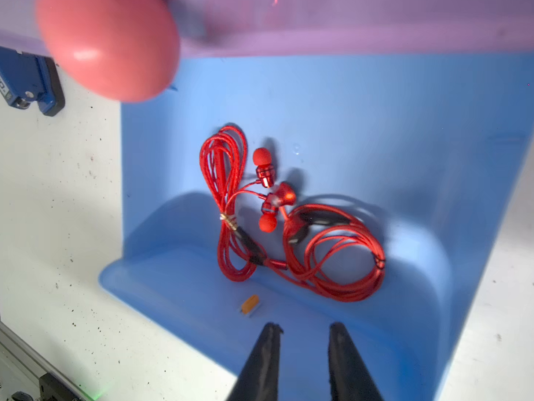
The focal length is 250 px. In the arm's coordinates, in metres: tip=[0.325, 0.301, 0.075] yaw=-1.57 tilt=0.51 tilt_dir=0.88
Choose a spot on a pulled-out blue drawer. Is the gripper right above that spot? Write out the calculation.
Pulled-out blue drawer: at (440, 129)
Spot straight below the gripper: (299, 337)
Error right in the image: about 0.048 m
Error up in the image: about 0.077 m
Image right, in the arm's axes = (cos(yaw), sin(yaw)) = (cos(-1.57), sin(-1.57)) = (0.001, -1.000)
Image up, in the arm's axes = (-sin(yaw), cos(yaw)) = (1.000, 0.001)
Move = error right * image right + error up * image up = 0.048 * (0.001, -1.000) + 0.077 * (1.000, 0.001) = (0.077, -0.048) m
New position = tip + move = (0.325, 0.301) + (0.077, -0.048) = (0.402, 0.253) m
Distance to move = sqrt(0.077^2 + (-0.048)^2) = 0.091 m
Lined up (within 0.02 m)? 0.091 >= 0.02, so no
